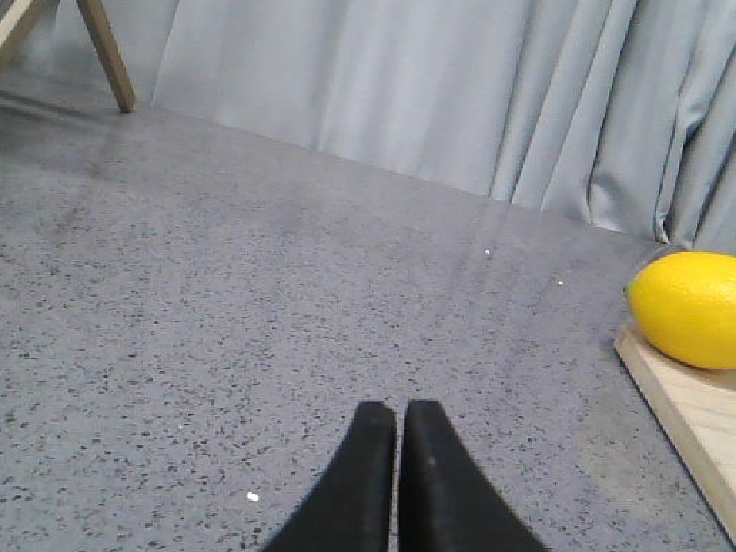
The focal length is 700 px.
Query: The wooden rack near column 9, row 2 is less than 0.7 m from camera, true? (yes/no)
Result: yes
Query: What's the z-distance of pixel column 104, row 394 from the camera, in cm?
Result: 28.2 cm.
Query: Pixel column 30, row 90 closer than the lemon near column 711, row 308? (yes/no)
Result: no
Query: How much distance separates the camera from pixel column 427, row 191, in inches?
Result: It's about 28.2 in away.
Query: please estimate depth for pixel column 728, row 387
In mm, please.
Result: The camera is 393 mm from pixel column 728, row 387.
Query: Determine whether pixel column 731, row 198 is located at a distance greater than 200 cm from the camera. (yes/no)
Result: no
